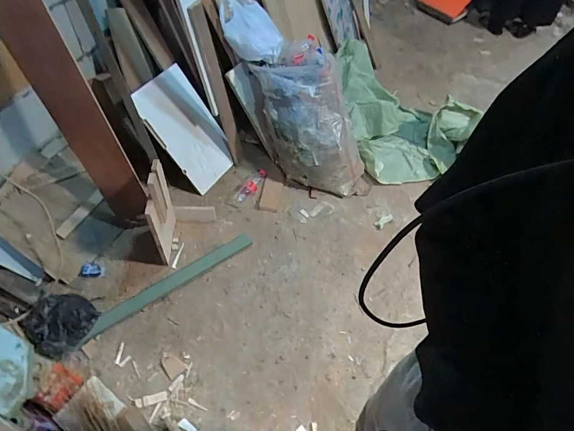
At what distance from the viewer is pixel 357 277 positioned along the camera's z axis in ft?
4.961

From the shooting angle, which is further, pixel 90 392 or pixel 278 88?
pixel 278 88

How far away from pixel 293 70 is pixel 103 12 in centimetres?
78.9

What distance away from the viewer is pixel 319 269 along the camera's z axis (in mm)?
1528

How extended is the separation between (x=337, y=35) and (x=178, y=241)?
5.035 feet

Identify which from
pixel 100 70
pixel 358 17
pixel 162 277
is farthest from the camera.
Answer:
pixel 358 17

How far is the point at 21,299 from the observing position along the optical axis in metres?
1.358

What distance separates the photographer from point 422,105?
2290 mm

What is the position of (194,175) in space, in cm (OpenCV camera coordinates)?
(-44.0, -19.1, 174.8)

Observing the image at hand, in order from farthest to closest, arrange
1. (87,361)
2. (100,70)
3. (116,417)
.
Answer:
(100,70) → (87,361) → (116,417)

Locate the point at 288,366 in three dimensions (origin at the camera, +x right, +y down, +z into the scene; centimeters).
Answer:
(0.5, 53.5, 130.2)

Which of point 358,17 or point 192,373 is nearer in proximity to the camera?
point 192,373

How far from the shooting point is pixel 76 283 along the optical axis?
1.420m

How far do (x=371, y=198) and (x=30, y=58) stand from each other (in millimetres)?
1383

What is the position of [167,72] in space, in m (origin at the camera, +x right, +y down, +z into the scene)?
(-0.517, -0.619, 1.595)

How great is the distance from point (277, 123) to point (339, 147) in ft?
0.967

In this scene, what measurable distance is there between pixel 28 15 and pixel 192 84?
0.742 metres

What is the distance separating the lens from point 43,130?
146.3cm

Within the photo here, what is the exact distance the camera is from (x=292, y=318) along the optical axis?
55.32 inches

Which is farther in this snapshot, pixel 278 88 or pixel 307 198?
pixel 307 198

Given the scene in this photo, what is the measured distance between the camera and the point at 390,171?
1829 millimetres

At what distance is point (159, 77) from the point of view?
1.562 m

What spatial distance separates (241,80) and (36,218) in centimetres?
99.9
